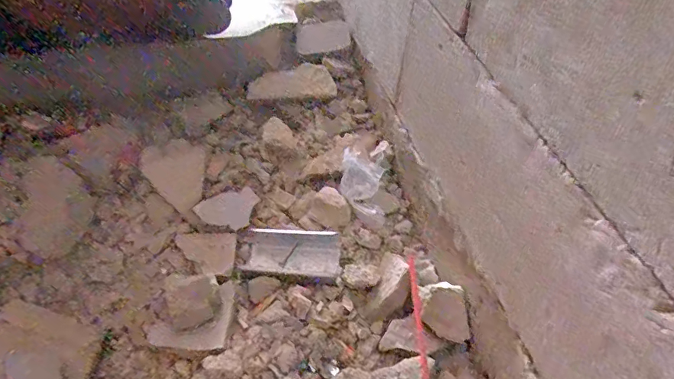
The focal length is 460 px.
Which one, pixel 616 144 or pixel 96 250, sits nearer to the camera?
pixel 616 144

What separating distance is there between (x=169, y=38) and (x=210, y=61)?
8.5cm

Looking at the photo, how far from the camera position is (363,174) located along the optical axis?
30.64 inches

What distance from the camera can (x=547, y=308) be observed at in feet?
1.490

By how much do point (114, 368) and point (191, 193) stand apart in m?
0.291

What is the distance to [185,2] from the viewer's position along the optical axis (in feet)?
2.410

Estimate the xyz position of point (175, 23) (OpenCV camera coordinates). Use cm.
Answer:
(-26.1, -26.7, 74.2)

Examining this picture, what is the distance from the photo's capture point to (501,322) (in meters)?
0.539

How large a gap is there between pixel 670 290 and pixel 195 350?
1.741 ft

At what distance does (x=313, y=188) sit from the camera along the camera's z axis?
2.620 feet

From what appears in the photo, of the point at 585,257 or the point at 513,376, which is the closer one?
the point at 585,257

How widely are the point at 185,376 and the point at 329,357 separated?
189 millimetres

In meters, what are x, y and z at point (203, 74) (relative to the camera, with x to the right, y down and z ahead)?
(-0.238, -0.206, 0.821)

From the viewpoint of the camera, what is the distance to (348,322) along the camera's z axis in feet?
2.142

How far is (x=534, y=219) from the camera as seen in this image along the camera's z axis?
450 millimetres

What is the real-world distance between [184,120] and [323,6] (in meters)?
0.374

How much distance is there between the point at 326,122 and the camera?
88.7cm

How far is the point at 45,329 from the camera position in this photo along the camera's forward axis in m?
0.635

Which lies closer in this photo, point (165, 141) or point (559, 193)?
point (559, 193)

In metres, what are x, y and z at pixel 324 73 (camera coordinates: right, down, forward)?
(-0.026, -0.234, 0.928)

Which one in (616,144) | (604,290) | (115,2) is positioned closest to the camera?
(616,144)

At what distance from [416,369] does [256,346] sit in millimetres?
213

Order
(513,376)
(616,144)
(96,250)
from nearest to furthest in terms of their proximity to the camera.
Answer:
(616,144) < (513,376) < (96,250)
